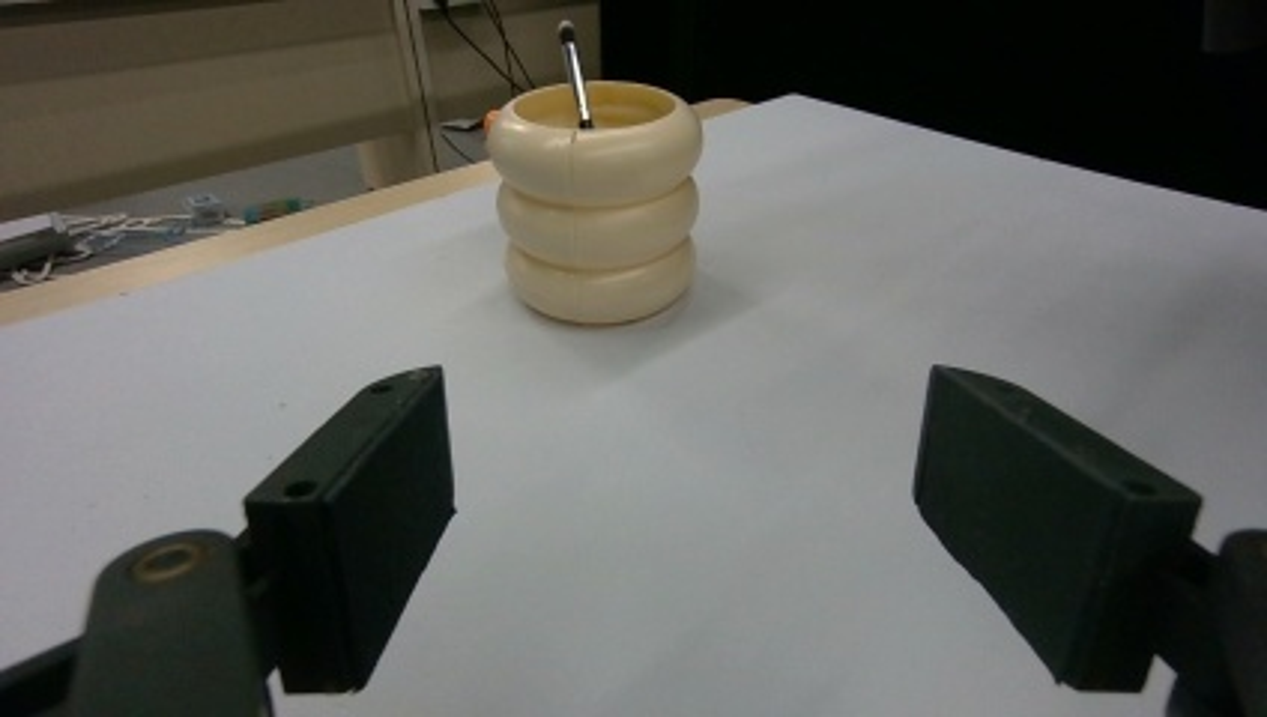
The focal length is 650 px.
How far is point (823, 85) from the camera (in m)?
1.122
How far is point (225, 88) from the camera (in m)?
1.326
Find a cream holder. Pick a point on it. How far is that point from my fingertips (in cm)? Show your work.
Where the fingertips would meet: pixel (692, 395), depth ≈ 11.2 cm
Cream holder: pixel (596, 195), depth ≈ 27.9 cm
Ahead = object depth - fingertip depth = 27.9 - 11.2 = 16.7 cm
Right of the fingertips ≈ -2.5 cm
Down from the fingertips ≈ -7.6 cm
Straight-line distance = √(ahead² + right² + down²) = √(16.7² + (-2.5)² + (-7.6)²) = 18.5 cm
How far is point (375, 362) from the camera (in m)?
0.309
